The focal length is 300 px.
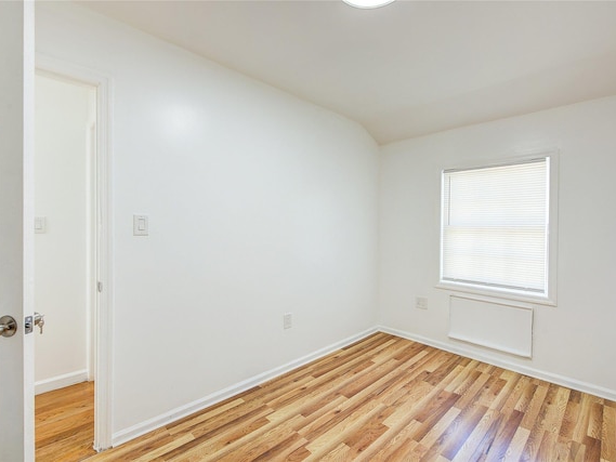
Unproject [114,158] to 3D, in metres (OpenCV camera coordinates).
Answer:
(-1.12, -0.42, 1.74)

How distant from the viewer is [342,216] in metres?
3.21

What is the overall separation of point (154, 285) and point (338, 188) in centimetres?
197

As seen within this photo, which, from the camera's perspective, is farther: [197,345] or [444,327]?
[444,327]

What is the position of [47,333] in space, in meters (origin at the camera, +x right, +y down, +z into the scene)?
(-2.02, 0.80, 2.35)

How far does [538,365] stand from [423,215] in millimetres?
1690

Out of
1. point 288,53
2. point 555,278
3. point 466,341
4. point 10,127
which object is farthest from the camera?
point 466,341

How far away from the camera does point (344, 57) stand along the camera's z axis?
6.82 feet

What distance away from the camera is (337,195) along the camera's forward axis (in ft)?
10.3

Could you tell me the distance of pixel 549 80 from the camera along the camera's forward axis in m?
2.17

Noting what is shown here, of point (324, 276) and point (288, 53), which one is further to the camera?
point (324, 276)

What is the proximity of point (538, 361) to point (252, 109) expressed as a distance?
325cm

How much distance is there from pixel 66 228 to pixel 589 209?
4.18 meters

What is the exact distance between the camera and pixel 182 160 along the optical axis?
2022 millimetres

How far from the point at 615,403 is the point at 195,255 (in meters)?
3.28

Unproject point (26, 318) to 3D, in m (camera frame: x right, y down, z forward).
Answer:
(-0.95, 0.30, 1.03)

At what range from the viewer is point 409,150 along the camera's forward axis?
3.39 m

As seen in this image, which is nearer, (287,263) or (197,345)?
(197,345)

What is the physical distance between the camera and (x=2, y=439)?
1031 millimetres

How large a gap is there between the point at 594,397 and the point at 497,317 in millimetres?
820

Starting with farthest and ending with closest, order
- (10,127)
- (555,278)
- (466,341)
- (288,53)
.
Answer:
(466,341) > (555,278) > (288,53) > (10,127)

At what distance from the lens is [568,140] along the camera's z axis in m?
2.40

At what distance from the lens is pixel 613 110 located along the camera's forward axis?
2.22 meters
